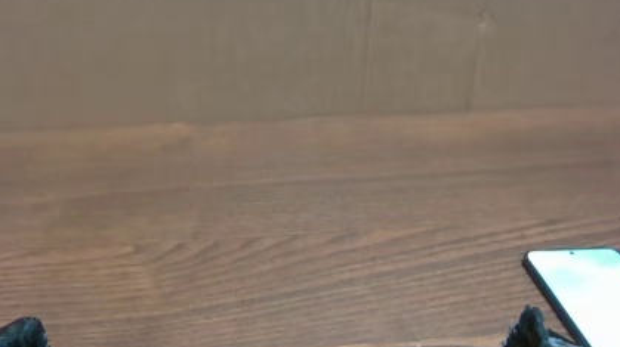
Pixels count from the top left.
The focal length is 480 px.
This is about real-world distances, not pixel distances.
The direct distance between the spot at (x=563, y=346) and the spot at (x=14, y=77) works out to 25.2 in.
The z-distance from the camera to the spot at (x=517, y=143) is 22.3 in.
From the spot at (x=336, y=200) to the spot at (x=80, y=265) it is 9.0 in.
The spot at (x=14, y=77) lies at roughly 22.1 in from the camera.
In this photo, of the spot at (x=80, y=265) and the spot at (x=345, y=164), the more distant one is the spot at (x=345, y=164).
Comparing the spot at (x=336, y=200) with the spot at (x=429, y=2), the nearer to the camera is the spot at (x=336, y=200).
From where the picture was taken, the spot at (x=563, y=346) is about 3.4 in away.
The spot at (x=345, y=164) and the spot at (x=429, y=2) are 9.3 in apart.
